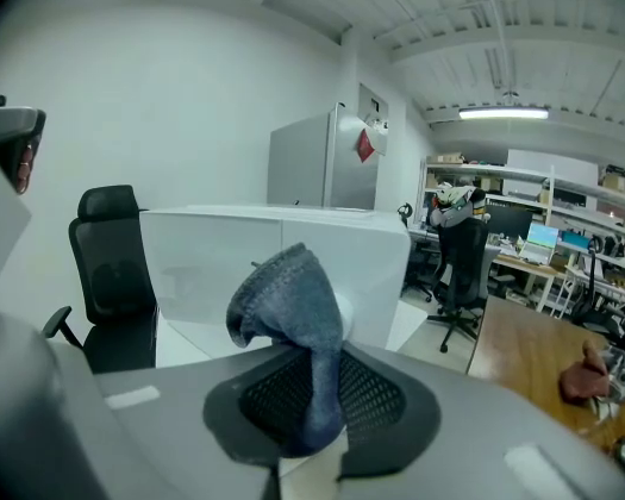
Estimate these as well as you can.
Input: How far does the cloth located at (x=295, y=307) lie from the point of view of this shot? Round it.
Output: Depth: 9 centimeters.
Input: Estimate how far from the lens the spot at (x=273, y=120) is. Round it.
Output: 116 centimeters or so.
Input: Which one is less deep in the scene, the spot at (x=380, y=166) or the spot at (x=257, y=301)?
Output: It looks like the spot at (x=257, y=301) is nearer.
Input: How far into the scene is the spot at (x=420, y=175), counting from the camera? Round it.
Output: It's roughly 260 centimeters from the lens.
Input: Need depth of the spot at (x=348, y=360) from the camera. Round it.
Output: Approximately 9 centimeters.
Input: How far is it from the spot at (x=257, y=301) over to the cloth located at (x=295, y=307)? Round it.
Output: Roughly 2 centimeters.
